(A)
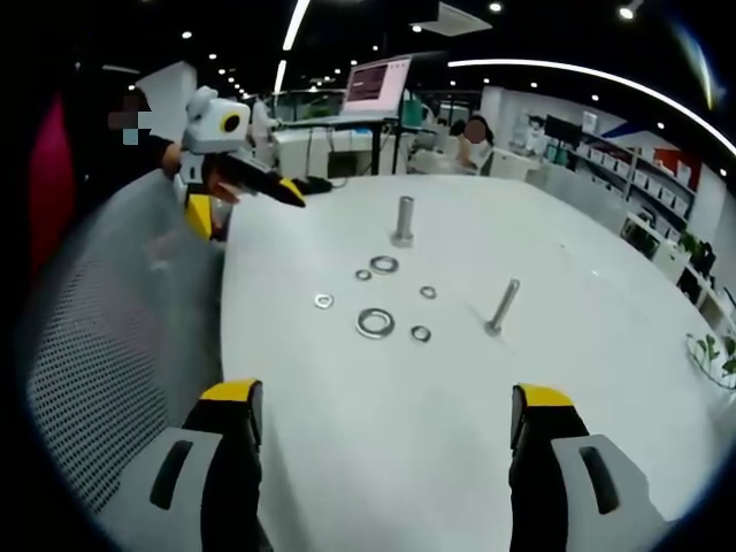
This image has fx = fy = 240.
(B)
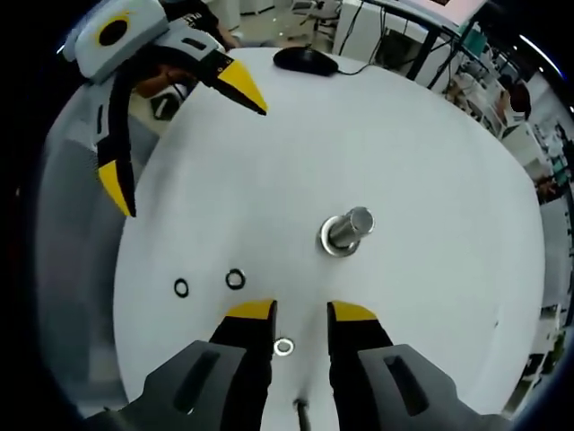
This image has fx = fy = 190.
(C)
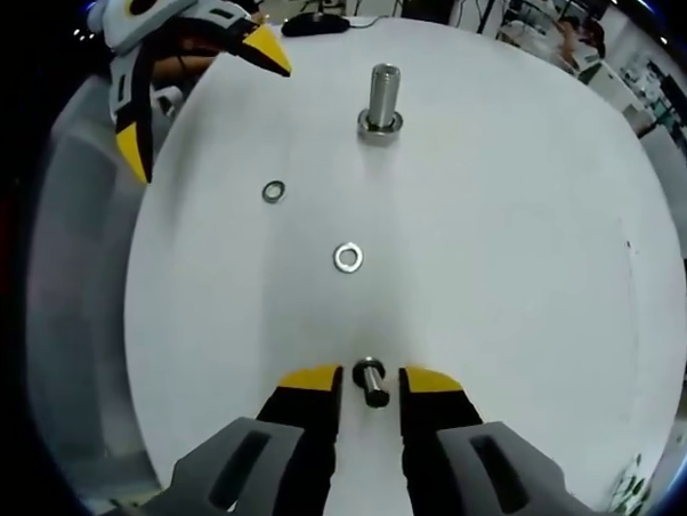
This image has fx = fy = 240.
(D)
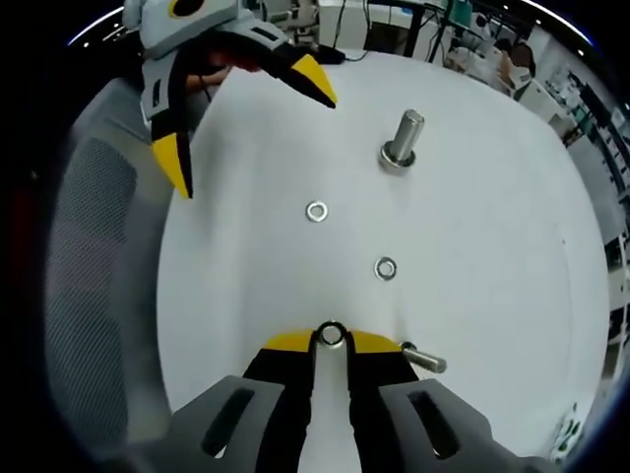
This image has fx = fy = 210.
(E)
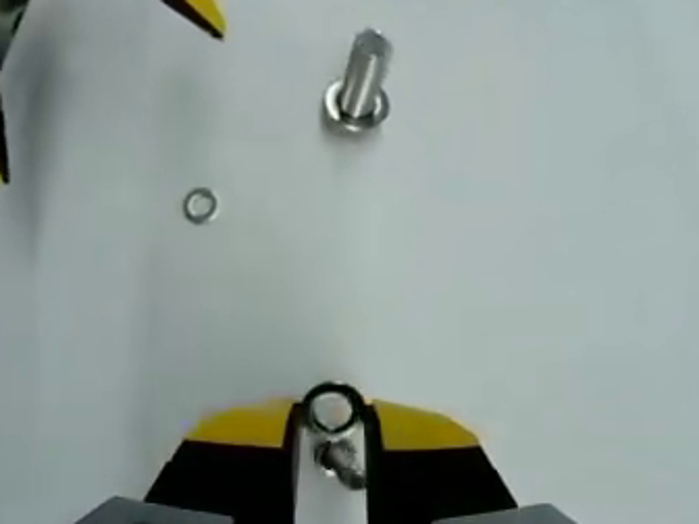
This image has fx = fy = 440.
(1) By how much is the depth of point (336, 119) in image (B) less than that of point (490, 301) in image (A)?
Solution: 40mm.
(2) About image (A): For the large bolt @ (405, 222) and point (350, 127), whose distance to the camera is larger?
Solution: Point (350, 127).
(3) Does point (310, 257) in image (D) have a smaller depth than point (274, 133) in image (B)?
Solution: Yes.
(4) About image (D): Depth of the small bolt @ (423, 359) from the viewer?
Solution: 106mm.
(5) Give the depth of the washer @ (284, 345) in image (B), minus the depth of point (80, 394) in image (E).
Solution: -41mm.
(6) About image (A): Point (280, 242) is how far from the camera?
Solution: 328mm.
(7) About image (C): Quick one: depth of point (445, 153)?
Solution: 178mm.
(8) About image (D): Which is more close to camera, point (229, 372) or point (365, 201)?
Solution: Point (229, 372).
